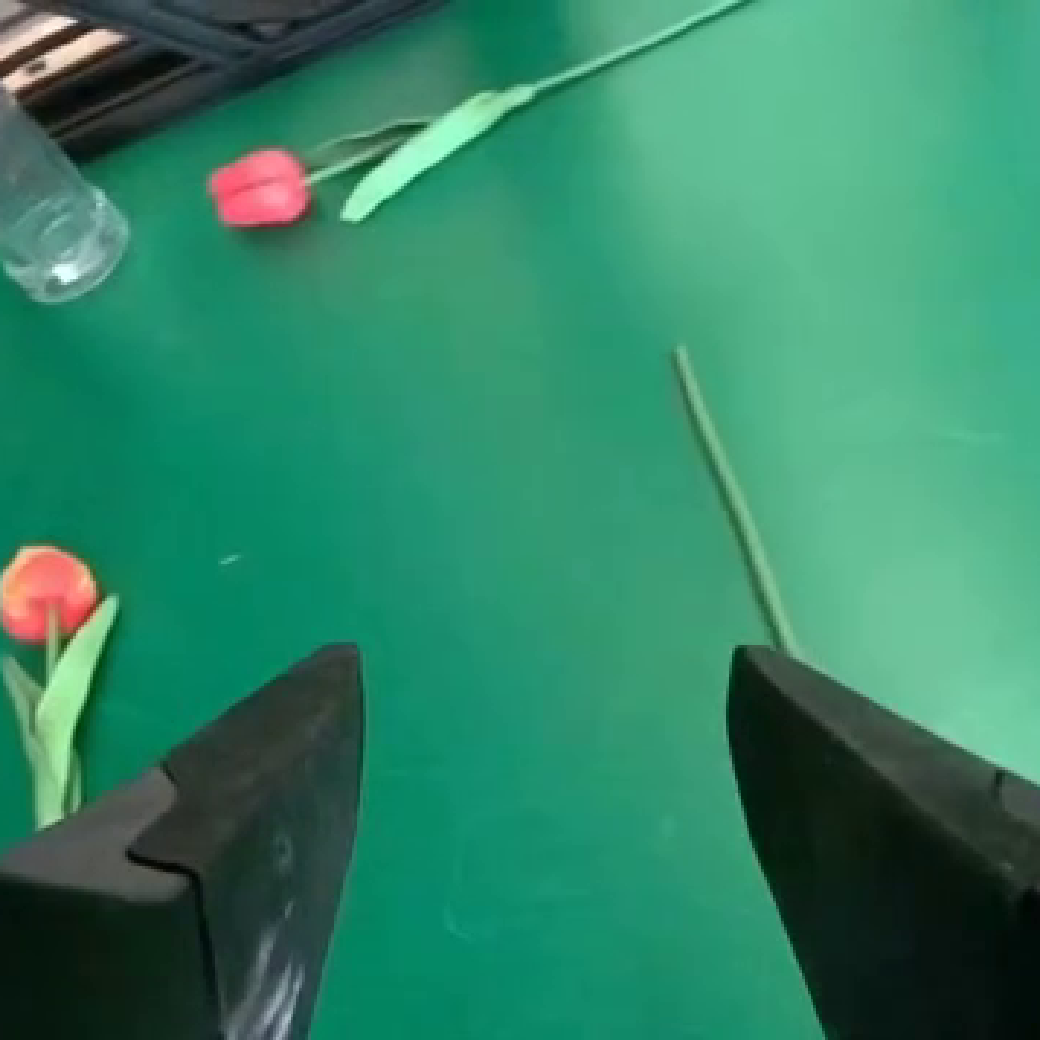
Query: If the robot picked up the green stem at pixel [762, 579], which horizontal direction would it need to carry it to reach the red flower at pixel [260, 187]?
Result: left
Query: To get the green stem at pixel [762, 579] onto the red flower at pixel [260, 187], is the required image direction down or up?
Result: up
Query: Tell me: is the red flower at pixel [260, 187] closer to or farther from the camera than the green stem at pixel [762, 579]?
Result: farther
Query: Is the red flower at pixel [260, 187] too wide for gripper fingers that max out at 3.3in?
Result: no
